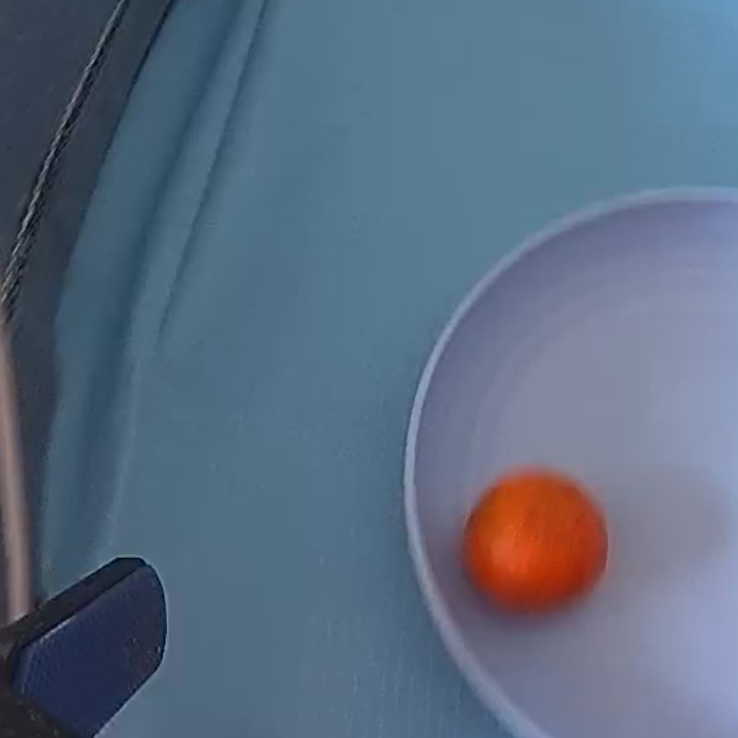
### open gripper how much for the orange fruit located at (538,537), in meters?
0.038

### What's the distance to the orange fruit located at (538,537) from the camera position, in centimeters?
24.8

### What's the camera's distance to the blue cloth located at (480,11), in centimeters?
38.6

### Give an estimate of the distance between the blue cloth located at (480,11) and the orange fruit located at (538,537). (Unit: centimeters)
22.9

